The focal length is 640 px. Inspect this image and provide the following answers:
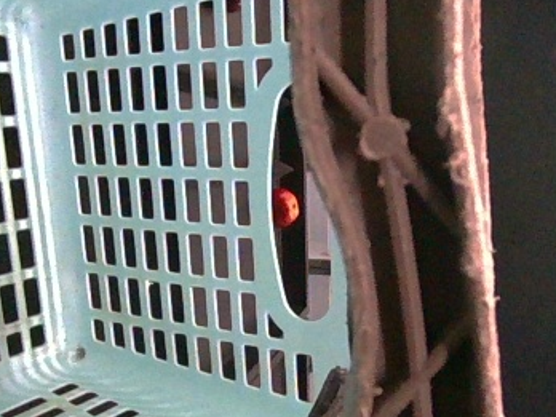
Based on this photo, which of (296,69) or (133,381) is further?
(133,381)

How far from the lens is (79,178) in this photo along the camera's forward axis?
0.365m

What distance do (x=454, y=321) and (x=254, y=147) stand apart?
23.1 cm

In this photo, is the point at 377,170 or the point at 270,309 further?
the point at 270,309

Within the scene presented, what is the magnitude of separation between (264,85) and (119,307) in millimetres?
165

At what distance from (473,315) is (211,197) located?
25.8 cm

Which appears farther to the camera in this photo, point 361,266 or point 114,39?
point 114,39

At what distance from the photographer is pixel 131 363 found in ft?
1.199

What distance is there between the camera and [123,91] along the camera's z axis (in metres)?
0.338

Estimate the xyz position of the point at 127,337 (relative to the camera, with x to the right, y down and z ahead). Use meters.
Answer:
(-0.086, 0.074, 0.367)

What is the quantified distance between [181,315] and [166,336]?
0.047 feet

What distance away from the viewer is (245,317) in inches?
12.61

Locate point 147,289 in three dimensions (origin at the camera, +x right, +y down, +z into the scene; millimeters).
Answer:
(-71, 45, 353)

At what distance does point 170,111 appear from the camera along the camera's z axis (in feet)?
1.063

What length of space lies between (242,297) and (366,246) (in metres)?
0.257

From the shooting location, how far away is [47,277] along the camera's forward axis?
1.208 ft

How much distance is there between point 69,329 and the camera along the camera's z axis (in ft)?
1.242

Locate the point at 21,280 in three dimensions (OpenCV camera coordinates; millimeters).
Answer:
(-140, 40, 356)

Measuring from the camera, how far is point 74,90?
14.11 inches

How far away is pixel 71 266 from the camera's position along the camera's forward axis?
37.3cm

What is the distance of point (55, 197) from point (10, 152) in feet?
0.111
